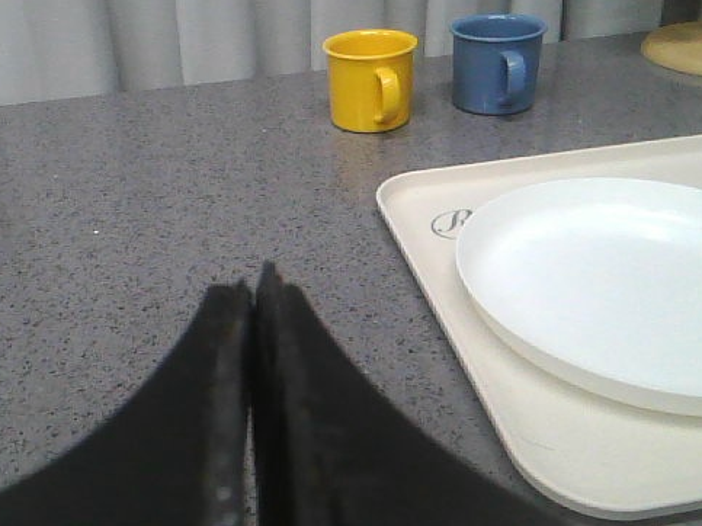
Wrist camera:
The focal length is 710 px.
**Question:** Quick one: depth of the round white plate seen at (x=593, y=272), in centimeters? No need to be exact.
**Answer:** 39 cm

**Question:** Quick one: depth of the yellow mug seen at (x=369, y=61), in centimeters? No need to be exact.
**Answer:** 55 cm

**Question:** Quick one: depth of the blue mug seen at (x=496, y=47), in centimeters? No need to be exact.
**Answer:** 56 cm

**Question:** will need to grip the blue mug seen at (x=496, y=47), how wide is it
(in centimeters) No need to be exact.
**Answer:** 7 cm

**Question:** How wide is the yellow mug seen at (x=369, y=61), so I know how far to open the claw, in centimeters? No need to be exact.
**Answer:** 7 cm

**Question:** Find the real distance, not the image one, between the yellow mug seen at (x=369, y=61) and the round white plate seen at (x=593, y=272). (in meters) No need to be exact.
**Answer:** 0.23 m

